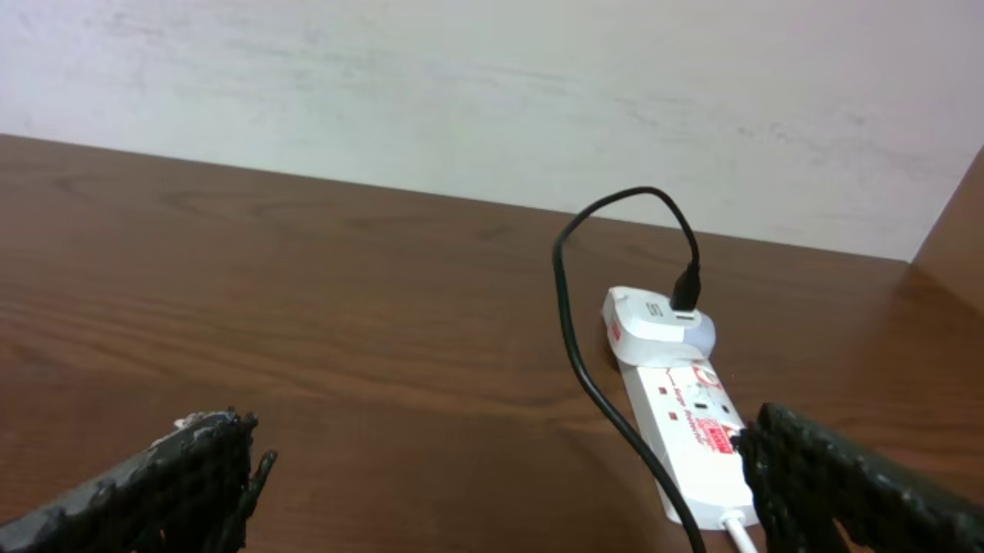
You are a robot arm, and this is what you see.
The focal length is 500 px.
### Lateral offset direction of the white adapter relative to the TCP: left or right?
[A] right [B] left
A

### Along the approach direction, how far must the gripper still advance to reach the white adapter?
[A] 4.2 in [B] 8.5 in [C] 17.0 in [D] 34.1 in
B

